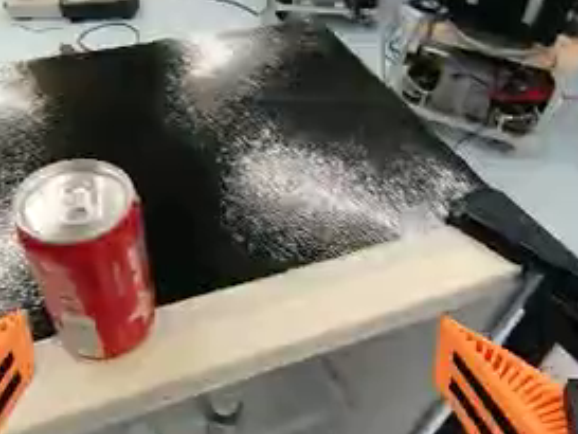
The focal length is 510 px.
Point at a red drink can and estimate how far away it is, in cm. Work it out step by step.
Pixel: (87, 265)
Opposite edges: (31, 267), (146, 251)
Size in pixels = √((146 - 31)² + (267 - 251)²) = 116 px
Actual size ≈ 5.4 cm
Depth = focal length × actual size / size in pixels = 510 × 5.4 / 116 = 23.7 cm
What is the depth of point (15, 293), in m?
0.327
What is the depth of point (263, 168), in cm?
41.0
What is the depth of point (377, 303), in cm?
31.9
